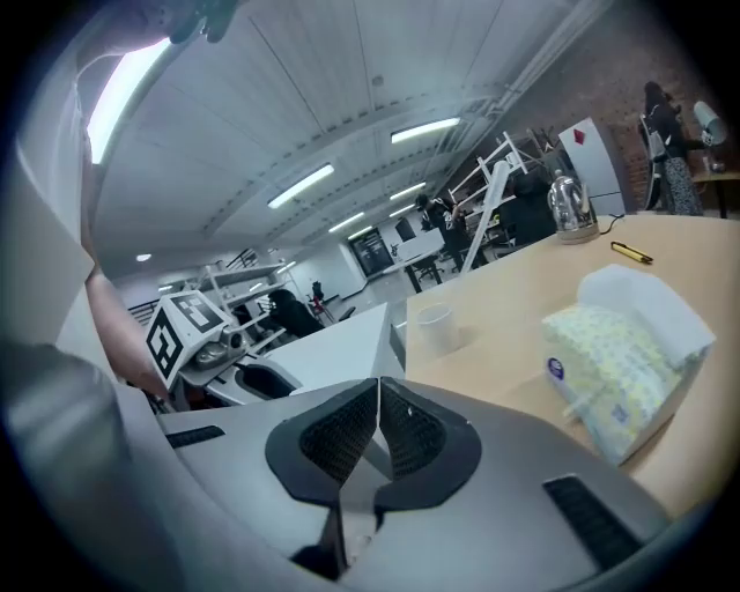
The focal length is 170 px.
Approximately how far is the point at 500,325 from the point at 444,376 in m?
0.145

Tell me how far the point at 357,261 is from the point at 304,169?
3.056 meters

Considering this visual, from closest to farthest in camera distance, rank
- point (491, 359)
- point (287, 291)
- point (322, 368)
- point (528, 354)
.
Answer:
point (528, 354) < point (491, 359) < point (322, 368) < point (287, 291)

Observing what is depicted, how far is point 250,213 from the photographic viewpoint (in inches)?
108.05

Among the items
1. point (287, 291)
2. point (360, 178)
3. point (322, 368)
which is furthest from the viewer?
point (360, 178)

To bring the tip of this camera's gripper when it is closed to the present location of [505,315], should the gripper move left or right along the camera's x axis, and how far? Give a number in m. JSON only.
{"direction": "right", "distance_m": 0.257}

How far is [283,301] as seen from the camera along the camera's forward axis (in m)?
1.291

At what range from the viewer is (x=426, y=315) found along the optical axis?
1.036 ft

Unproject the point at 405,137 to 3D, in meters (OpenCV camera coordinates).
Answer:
(0.411, -2.385, 2.080)

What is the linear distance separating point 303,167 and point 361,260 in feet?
9.993

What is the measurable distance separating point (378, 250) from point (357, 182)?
1.968m

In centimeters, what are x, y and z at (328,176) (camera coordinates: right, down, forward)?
(-95.4, -232.8, 296.1)

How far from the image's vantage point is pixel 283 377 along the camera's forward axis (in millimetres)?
182

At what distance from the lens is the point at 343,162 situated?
271.5 centimetres

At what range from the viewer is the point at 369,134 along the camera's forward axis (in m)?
2.184

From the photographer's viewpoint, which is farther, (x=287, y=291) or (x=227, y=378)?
(x=287, y=291)

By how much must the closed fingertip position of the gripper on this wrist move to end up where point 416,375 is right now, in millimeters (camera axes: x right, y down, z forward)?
(72, 79, 165)

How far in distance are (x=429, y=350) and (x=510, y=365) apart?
152 millimetres

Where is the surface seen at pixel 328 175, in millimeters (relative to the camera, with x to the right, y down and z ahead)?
(-945, -2329, 2927)

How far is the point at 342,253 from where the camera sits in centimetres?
499.5

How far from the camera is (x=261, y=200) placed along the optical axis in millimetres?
2598

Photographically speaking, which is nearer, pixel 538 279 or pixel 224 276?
pixel 538 279

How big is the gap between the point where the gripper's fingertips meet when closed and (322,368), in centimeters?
39.4

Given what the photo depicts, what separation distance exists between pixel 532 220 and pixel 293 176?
316.2 cm

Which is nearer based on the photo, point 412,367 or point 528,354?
point 528,354

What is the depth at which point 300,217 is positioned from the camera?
3.914 metres

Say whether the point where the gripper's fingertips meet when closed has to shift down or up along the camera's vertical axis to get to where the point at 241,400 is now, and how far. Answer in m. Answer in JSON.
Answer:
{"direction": "down", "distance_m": 0.047}
